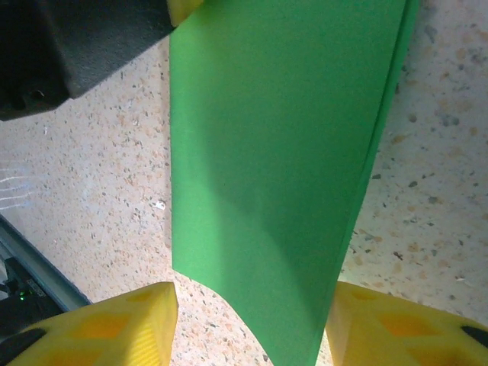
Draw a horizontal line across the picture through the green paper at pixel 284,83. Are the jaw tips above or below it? below
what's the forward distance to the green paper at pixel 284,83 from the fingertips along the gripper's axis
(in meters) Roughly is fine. 0.04 m
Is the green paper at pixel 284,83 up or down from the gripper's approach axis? up
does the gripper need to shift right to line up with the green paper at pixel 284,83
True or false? true
